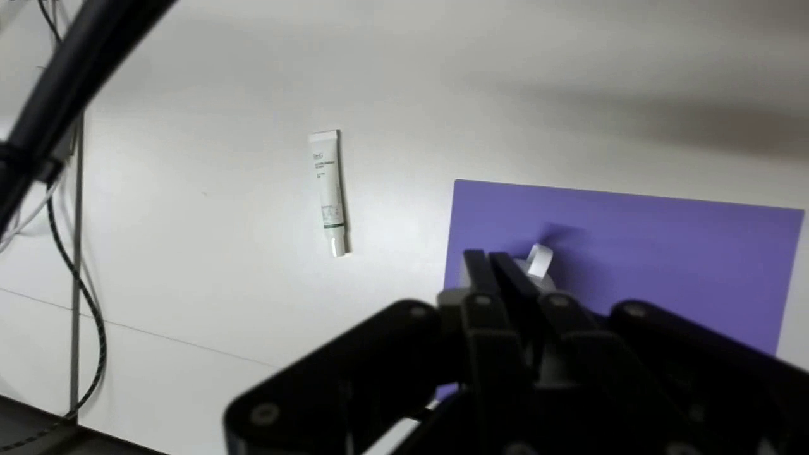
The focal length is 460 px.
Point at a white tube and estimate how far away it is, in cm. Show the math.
Position in the image: (324, 141)
Endpoints: (323, 132), (332, 253)
Size in pixels = √((332 − 323)² + (253 − 132)²) = 121 px
Physical size ≈ 13.9 cm
Depth = focal length × physical size ÷ size in pixels = 460 × 13.9 ÷ 121 = 52.8 cm
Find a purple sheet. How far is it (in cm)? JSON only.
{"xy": [695, 256], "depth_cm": 45.7}
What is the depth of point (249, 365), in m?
0.604
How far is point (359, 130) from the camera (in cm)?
52.1
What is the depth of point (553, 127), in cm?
47.1
